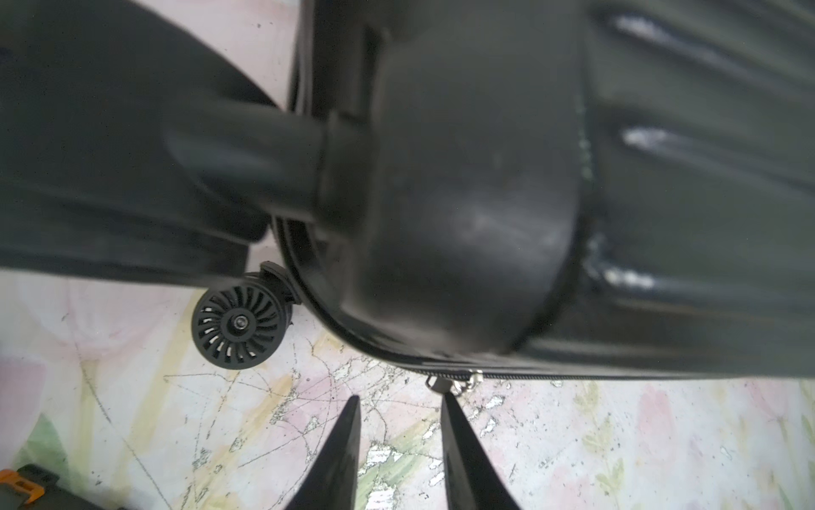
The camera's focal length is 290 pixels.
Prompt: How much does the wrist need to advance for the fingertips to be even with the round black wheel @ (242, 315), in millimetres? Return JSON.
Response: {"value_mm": 73}

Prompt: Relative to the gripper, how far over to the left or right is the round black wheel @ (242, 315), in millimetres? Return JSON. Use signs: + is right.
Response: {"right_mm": -96}

